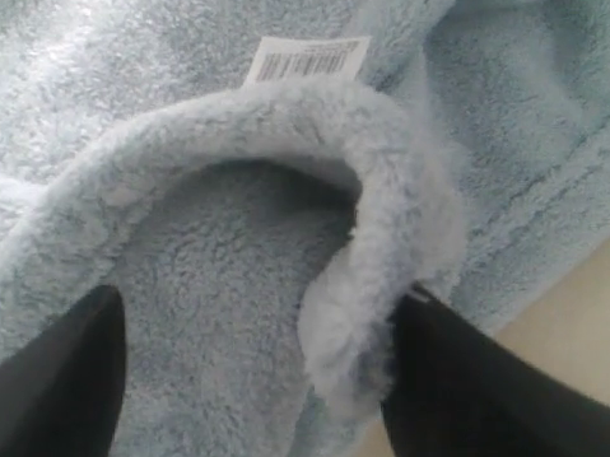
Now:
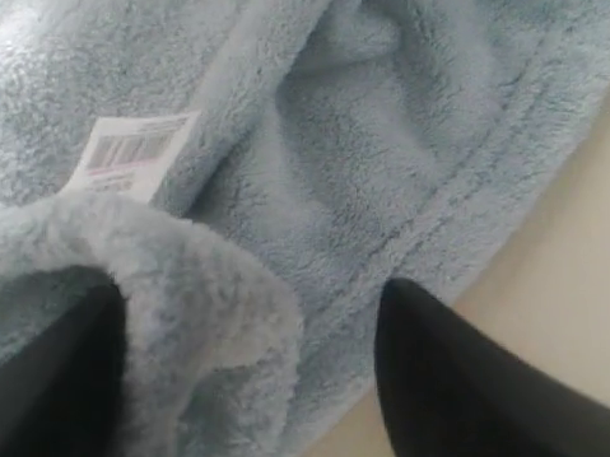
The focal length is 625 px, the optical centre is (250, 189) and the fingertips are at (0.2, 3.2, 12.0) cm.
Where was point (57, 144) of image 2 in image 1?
[209, 62]
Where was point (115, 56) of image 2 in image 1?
out of view
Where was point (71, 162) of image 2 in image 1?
[222, 81]
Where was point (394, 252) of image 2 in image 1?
[538, 196]
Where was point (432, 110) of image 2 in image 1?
[584, 60]
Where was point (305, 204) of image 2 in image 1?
[446, 144]
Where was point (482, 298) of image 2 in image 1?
out of view
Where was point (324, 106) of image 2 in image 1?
[472, 48]
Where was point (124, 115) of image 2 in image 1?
[282, 37]
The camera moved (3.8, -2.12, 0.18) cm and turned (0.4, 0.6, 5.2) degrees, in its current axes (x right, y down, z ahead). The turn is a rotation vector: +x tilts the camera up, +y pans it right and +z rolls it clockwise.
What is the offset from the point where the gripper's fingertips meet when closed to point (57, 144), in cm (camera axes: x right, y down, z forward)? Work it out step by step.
Same point in image 1: (209, 62)
Lens distortion: small
Corrected for the turn = (209, 62) rotated by (-0.4, -0.6, -5.2) degrees = (191, 71)
Disparity in x = 191 - 57 = 134 px
Pixels from centre = 191 - 250 = -59 px
Depth = (focal length * move right - pixels from centre * move ahead) / disparity = (625 * 3.8 - (-59) * 0.18) / 134 = (2375 - (-10.62)) / 134 = 2385.62 / 134 = 17.8 cm
Right of the camera = (x - centre x) * depth / focal length = (57 - 250) * 17.8 / 625 = -5.5 cm
Down from the camera = (y - centre y) * depth / focal length = (144 - 189) * 17.8 / 625 = -1.3 cm
Offset = (right, down, depth) - fingertips = (-5.5, -1.3, 17.8) - (0.2, 3.2, 12.0) = (-5.7, -4.5, 5.8) cm
Between the fingers? no
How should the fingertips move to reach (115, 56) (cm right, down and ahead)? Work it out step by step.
Same point in image 1: out of view, so can't triangulate
Depth by eye ~ 18.1 cm
Right of the camera = (x - centre x) * depth / focal length = (115 - 250) * 18.1 / 625 = -3.9 cm
Down from the camera = (y - centre y) * depth / focal length = (56 - 189) * 18.1 / 625 = -3.9 cm
Offset = (right, down, depth) - fingertips = (-3.9, -3.9, 18.1) - (0.2, 3.2, 12.0) = (-4.1, -7.1, 6.1) cm
Between the fingers? no
